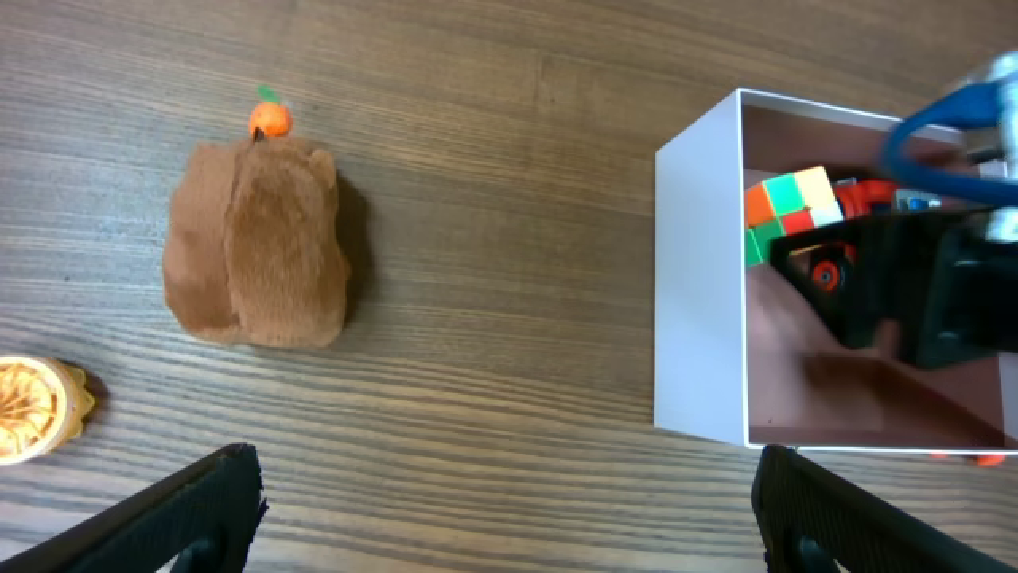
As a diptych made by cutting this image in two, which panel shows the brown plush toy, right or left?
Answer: left
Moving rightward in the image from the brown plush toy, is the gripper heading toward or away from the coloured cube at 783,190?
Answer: toward
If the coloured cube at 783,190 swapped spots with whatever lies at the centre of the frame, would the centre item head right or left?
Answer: right
